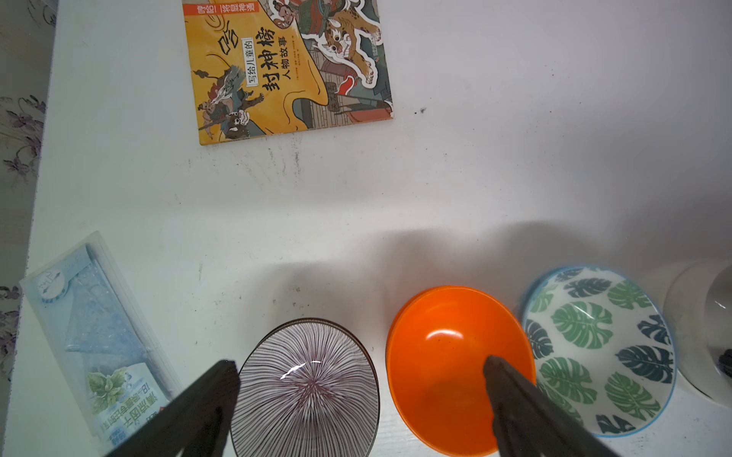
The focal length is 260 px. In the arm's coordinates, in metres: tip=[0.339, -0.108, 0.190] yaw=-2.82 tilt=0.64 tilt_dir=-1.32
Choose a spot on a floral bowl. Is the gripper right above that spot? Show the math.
Floral bowl: pixel (593, 322)
Spot straight below the gripper: (353, 306)
Offset right in the image ≈ 0.230 m
Offset up in the image ≈ -0.012 m
Image right, in the arm's axes = (cos(yaw), sin(yaw)) = (cos(-2.82), sin(-2.82)) = (-0.949, -0.316)
Image up, in the arm's axes = (-sin(yaw), cos(yaw)) = (0.316, -0.949)
Move = offset right × image right + offset up × image up = 0.230 × (-0.949, -0.316) + (-0.012) × (0.316, -0.949) = (-0.222, -0.061) m
Goal = tip + move = (0.339, -0.108) + (-0.222, -0.061) = (0.117, -0.169) m
Length of the move = √((-0.222)² + (-0.061)²) = 0.230 m
Lined up (within 0.02 m)? 0.230 ≥ 0.02, so no
